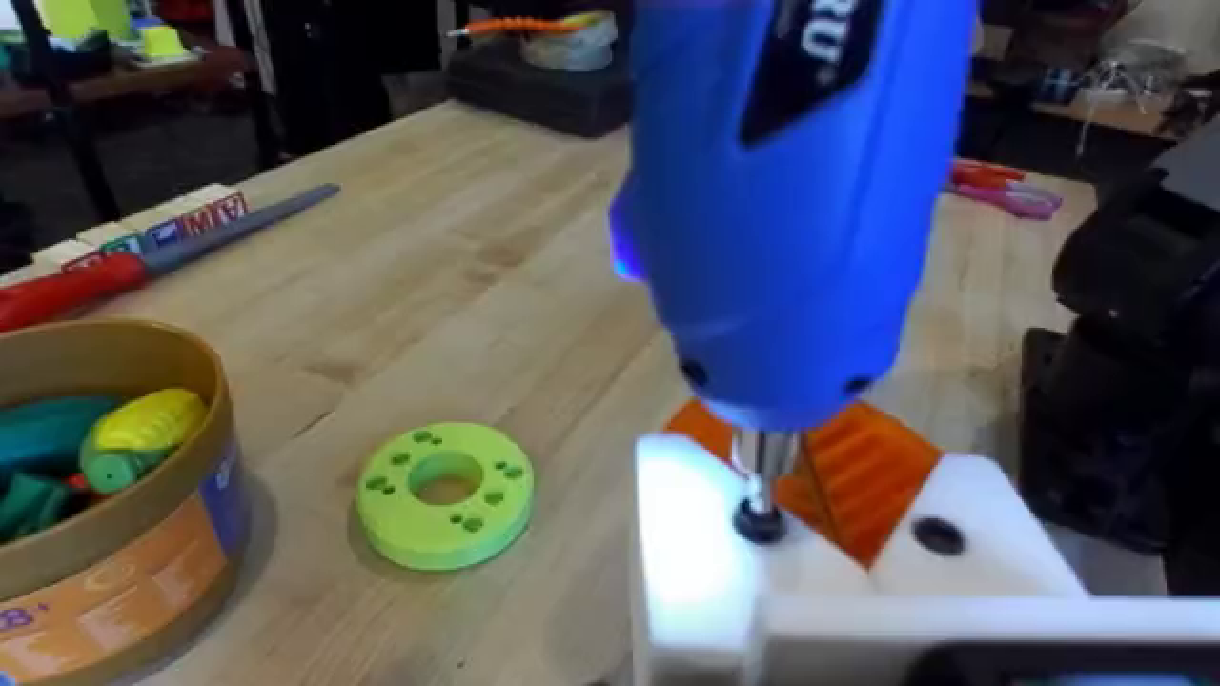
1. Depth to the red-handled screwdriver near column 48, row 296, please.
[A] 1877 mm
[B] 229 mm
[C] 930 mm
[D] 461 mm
D
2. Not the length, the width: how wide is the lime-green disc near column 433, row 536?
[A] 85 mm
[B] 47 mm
A
